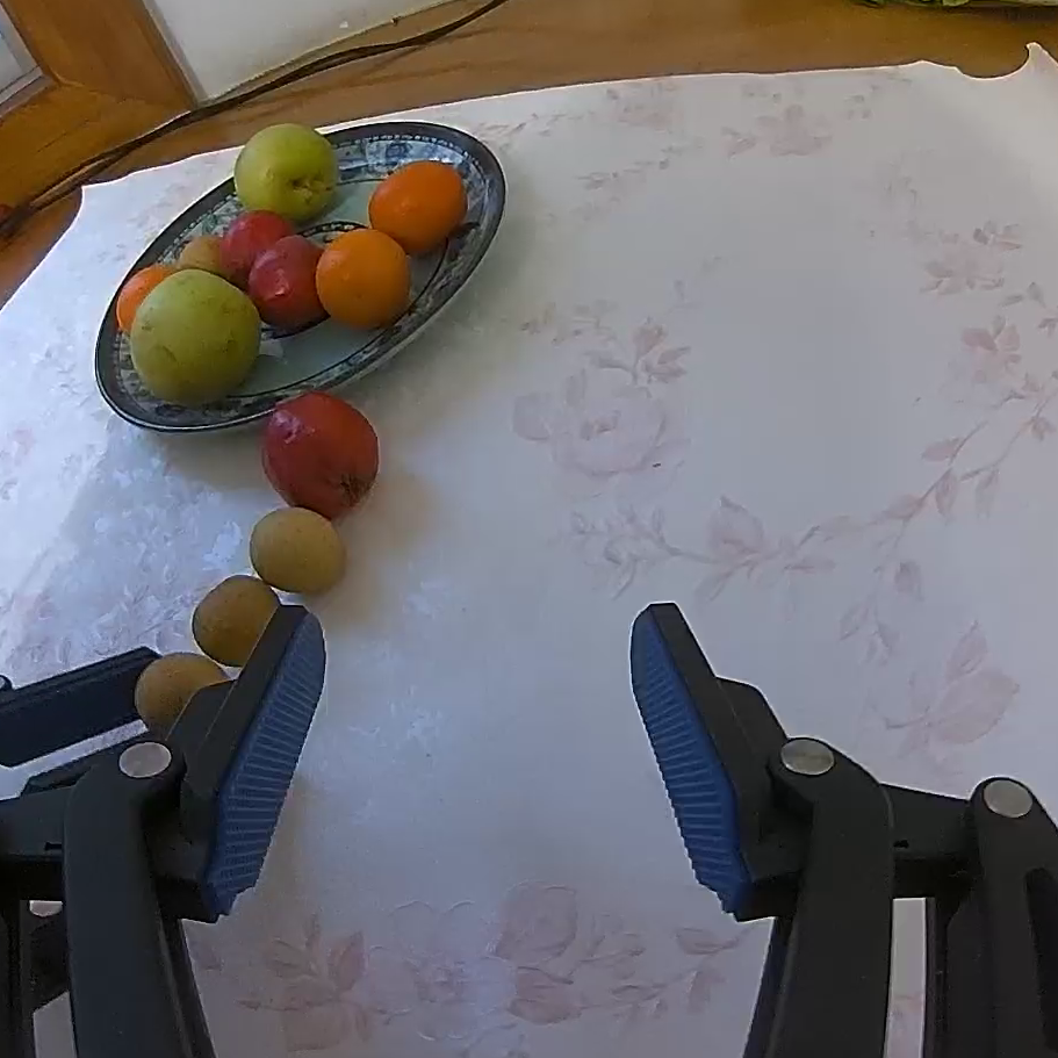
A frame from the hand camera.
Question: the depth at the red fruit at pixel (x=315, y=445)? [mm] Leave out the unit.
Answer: 184

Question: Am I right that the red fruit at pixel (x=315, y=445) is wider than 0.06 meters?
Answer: no

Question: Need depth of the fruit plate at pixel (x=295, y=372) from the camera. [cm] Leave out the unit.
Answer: 23.7

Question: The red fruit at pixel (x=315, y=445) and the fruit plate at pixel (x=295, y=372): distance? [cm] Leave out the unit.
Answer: 6.2

